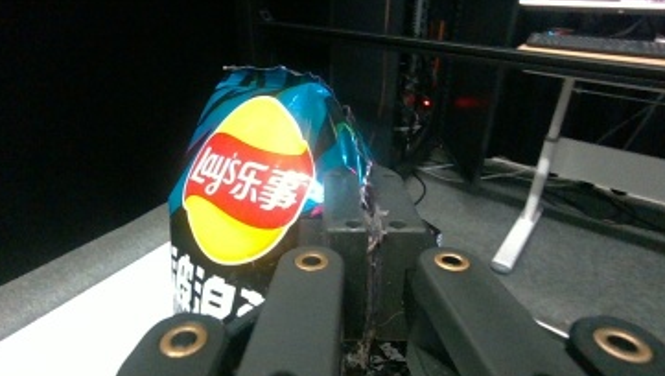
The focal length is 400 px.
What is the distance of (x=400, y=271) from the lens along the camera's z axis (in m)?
0.08

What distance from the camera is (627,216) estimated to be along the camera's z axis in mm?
1758

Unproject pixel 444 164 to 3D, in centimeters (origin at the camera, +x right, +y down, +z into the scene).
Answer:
(58.9, -12.2, 213.1)

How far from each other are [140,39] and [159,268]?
0.84 meters

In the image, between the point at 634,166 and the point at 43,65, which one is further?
the point at 634,166

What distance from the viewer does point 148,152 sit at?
122.0 centimetres

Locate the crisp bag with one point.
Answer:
(245, 190)

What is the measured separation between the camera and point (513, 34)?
54.33 inches

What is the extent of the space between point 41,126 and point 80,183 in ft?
0.62

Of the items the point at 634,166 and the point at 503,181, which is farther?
the point at 503,181

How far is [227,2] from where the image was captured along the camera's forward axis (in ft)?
4.28

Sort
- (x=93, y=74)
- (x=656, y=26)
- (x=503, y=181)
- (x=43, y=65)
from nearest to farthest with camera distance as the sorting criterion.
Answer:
(x=43, y=65) < (x=93, y=74) < (x=656, y=26) < (x=503, y=181)

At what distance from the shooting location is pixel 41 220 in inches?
38.97

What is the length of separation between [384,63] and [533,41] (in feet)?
1.52

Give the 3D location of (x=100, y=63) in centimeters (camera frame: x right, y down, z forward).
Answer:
(-60.0, -32.1, 100.0)

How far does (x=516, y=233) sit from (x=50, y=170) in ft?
5.19

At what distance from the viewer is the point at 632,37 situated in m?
1.30

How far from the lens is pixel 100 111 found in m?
1.04
